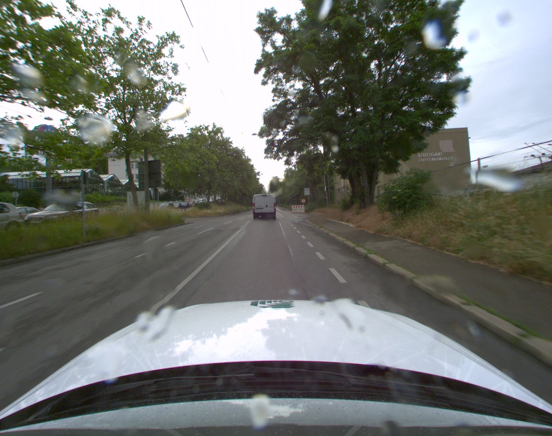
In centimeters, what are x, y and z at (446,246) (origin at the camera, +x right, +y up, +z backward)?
(429, -70, -687)

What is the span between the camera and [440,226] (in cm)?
780

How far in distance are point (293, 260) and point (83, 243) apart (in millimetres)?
9052

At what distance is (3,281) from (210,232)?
851 centimetres

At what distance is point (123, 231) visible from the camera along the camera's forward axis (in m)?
13.5

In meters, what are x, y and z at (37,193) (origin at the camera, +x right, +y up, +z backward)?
(-29.74, 2.97, -32.02)

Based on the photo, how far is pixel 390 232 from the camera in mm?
10090

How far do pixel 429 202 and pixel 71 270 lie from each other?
11.5m

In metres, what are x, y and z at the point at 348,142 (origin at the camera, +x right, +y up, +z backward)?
(4.08, 4.25, -14.97)

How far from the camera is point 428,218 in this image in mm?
8360

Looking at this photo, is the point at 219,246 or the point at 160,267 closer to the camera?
the point at 160,267

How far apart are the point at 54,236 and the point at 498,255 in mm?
13328

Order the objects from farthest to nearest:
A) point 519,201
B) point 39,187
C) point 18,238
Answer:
point 39,187 → point 18,238 → point 519,201

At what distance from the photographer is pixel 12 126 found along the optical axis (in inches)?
302

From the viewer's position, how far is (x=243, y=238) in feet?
37.3

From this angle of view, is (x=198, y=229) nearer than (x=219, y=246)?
No

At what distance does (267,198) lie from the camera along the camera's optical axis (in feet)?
73.9

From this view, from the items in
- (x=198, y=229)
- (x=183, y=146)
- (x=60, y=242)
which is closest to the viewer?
(x=60, y=242)

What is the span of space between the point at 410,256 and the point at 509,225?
2.00 meters

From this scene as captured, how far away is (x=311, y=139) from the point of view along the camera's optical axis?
50.4 feet

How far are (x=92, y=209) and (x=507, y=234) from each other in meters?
15.8

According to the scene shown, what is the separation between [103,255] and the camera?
8.61 metres

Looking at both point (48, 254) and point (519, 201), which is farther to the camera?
point (48, 254)
